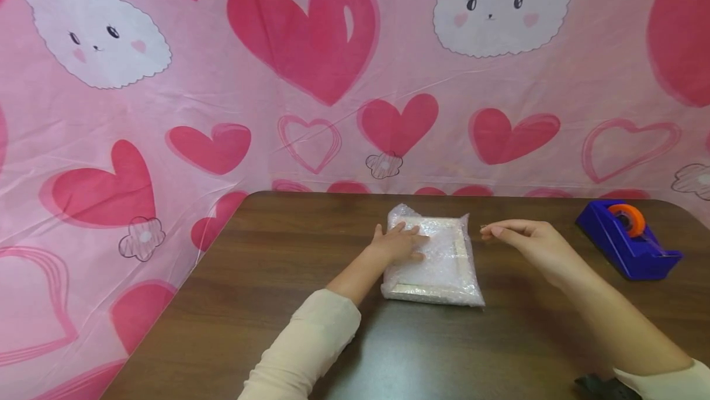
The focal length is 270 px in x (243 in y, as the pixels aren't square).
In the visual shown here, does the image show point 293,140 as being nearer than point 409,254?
No

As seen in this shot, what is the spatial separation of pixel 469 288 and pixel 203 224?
0.586 metres

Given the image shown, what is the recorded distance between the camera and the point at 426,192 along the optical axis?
665mm

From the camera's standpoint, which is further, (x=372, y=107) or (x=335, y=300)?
(x=372, y=107)

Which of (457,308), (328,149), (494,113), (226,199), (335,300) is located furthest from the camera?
(226,199)

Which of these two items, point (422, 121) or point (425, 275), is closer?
point (425, 275)

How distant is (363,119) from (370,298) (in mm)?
373

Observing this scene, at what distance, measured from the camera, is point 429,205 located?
64.8cm

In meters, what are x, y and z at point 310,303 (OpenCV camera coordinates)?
(-0.054, 0.143, 0.340)

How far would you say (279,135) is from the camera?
0.618 metres

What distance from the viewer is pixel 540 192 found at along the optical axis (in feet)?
2.014

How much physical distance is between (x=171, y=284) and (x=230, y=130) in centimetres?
35.8

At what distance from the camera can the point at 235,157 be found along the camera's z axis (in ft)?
2.011

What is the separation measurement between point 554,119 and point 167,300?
0.796 metres

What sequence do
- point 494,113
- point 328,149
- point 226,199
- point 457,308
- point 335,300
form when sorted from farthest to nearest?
point 226,199
point 328,149
point 494,113
point 457,308
point 335,300

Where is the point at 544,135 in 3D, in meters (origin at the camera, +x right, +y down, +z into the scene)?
(0.358, -0.135, 0.501)

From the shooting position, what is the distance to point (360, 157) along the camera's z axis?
0.612 meters

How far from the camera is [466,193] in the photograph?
2.112ft

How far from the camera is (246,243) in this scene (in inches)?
23.02

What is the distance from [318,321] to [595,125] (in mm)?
595

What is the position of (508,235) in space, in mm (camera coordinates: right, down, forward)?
(202, 52, 352)

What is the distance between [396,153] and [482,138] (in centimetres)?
17.4

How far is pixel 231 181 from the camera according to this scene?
2.151 feet
